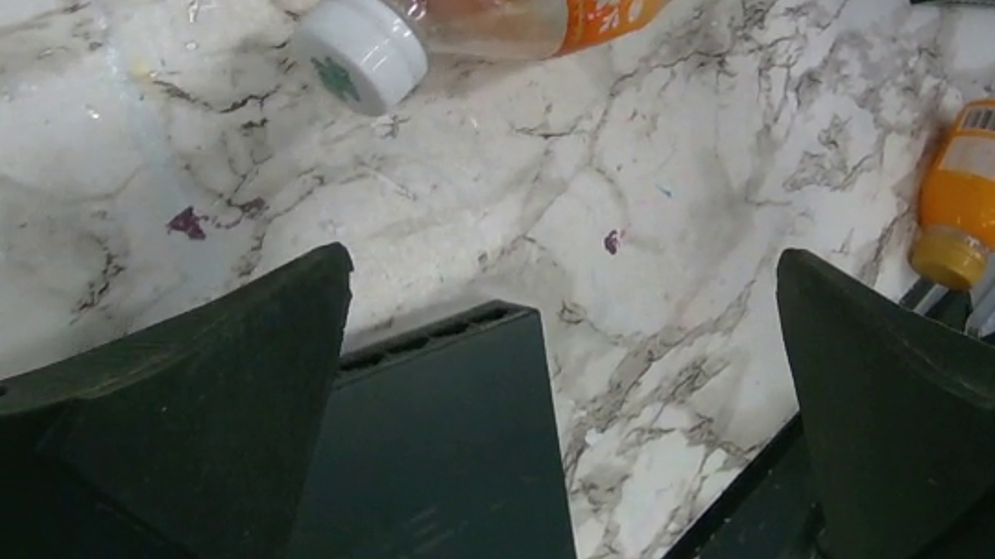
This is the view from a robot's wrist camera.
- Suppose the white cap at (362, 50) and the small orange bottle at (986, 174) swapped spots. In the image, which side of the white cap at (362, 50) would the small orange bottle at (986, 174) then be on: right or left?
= left
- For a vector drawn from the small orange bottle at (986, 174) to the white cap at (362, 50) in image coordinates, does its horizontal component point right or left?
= left
